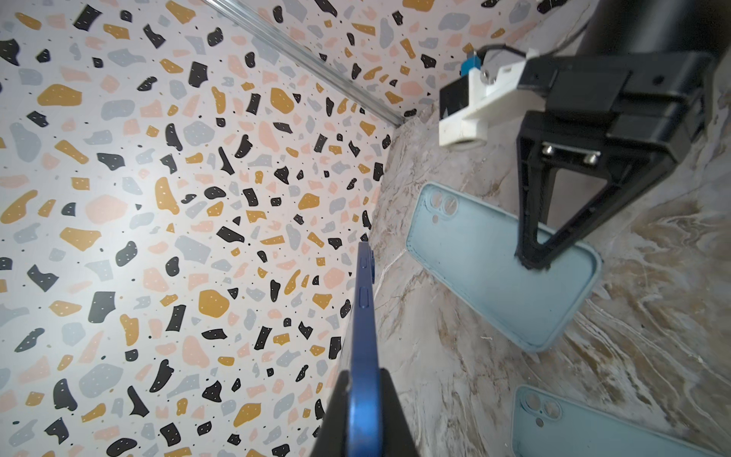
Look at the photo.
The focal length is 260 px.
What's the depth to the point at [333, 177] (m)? 0.731m
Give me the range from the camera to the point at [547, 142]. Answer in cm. 14.5cm
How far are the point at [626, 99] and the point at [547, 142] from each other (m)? 0.038m
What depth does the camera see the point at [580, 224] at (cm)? 14.7cm
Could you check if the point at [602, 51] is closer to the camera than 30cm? yes
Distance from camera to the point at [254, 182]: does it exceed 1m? no
